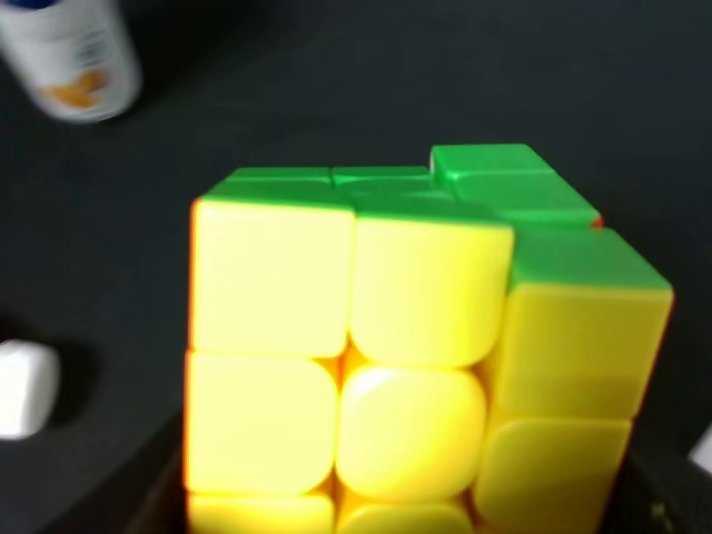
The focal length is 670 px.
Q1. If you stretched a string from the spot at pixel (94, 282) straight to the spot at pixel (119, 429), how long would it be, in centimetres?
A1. Looks like 7.5 cm.

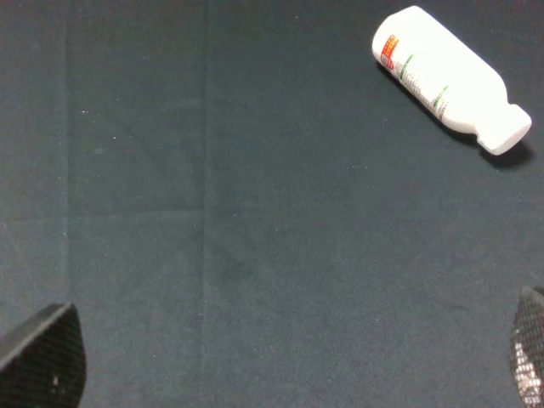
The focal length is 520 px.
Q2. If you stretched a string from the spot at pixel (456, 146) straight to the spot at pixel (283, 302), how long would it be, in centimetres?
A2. Looks like 20.8 cm.

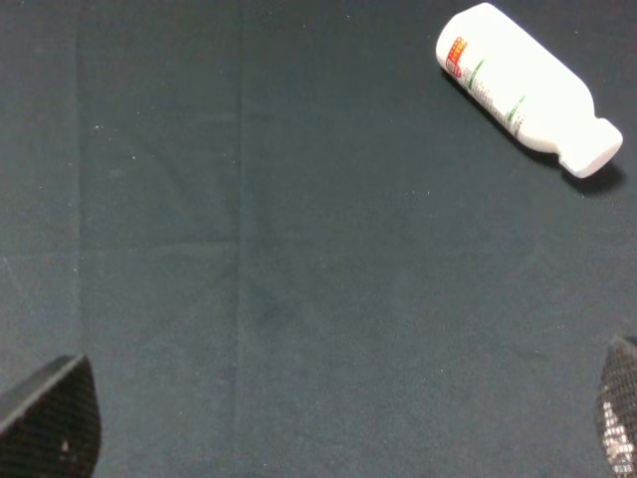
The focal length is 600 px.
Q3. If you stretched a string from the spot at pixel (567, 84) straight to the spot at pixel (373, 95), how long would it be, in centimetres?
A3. Looks like 14.1 cm.

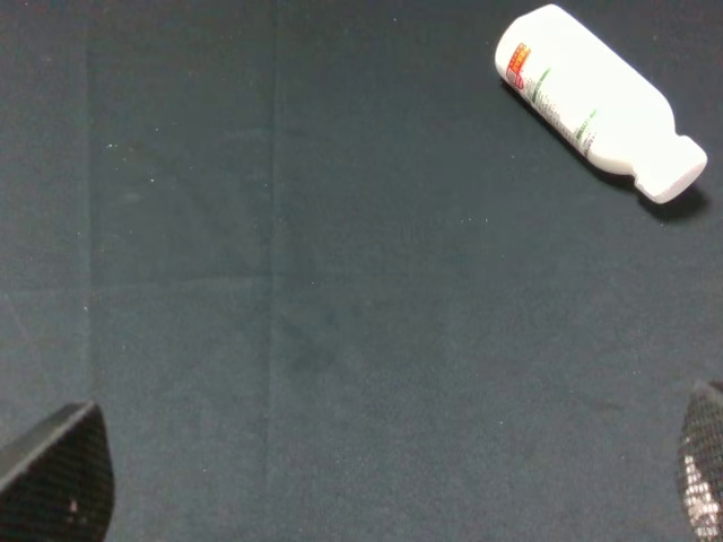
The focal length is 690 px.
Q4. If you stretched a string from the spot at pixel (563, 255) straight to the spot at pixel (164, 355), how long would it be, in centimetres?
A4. Looks like 24.2 cm.

